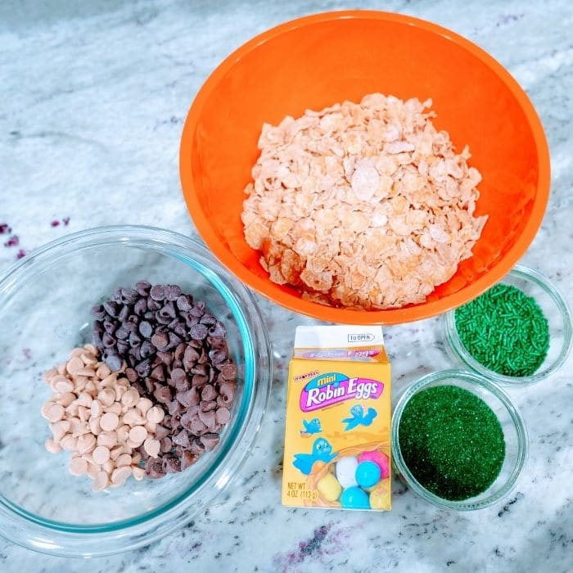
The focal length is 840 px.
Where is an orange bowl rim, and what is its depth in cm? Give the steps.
Position in the image: (363, 314)
Endpoints: (179, 160), (546, 203)
Apparent span = √((546 − 179)² + (203 − 160)²) = 370 px
True span ≈ 23.7 cm
Distance = focal length × true span / apparent span = 840 × 23.7 / 370 = 53.8 cm
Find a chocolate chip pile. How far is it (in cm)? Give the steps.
Position in the image: (170, 367)
Endpoints: (137, 282), (203, 451)
Apparent span = √((203 − 137)² + (451 − 282)²) = 181 px
True span ≈ 12.7 cm
Distance = focal length × true span / apparent span = 840 × 12.7 / 181 = 58.9 cm
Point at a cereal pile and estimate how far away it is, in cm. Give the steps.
Position in the image: (362, 204)
Endpoints: (246, 199), (485, 218)
Apparent span = √((485 − 246)² + (218 − 199)²) = 240 px
True span ≈ 16.9 cm
Distance = focal length × true span / apparent span = 840 × 16.9 / 240 = 59.1 cm
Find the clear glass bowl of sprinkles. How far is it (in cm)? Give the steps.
Position in the image: (506, 424)
Endpoints: (424, 376), (507, 494)
Apparent span = √((507 − 424)² + (494 − 376)²) = 144 px
True span ≈ 10.3 cm
Distance = focal length × true span / apparent span = 840 × 10.3 / 144 = 60.1 cm
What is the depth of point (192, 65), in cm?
67.3
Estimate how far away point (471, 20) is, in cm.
67.9
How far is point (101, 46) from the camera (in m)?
0.675
